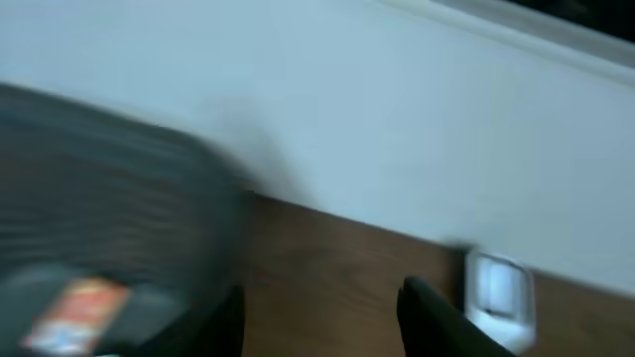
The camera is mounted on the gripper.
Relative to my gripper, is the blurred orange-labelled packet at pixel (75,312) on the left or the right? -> left
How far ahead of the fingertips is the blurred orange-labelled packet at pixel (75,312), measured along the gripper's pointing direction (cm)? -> 17.3cm
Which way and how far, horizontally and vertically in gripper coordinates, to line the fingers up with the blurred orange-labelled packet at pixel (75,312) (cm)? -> left 26.3cm / down 20.8cm
